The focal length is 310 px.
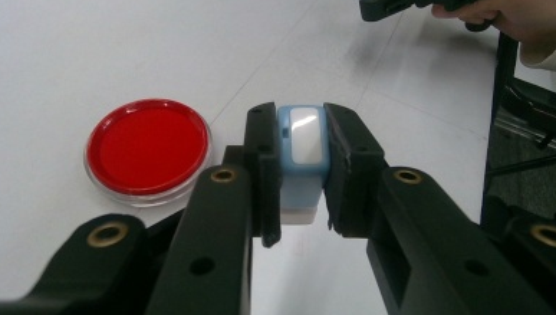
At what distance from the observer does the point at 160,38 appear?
285 millimetres

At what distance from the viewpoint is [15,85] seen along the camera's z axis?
9.31 inches

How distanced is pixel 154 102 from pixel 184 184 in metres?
0.07

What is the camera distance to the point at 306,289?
0.17m

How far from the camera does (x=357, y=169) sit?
0.08 metres

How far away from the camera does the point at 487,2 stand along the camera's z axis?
0.821 ft

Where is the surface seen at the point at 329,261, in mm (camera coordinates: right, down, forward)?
(31, 62, 185)

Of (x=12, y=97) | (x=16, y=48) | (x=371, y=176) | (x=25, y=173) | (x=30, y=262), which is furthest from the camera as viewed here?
(x=16, y=48)

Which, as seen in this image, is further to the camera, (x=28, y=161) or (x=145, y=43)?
(x=145, y=43)

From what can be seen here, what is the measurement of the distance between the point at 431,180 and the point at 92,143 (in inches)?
7.73

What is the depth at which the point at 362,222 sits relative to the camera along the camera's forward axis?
91 mm

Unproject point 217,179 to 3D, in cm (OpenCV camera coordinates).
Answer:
(-1.5, 0.5, 7.8)

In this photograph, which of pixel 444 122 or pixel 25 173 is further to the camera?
pixel 444 122

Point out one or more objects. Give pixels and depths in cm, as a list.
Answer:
- light-blue stamp [302,156]: 9.8 cm

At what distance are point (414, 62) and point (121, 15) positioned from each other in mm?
288

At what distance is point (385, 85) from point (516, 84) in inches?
24.31

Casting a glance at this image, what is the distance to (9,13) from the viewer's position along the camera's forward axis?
0.28 metres

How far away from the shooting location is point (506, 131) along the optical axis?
1280 millimetres
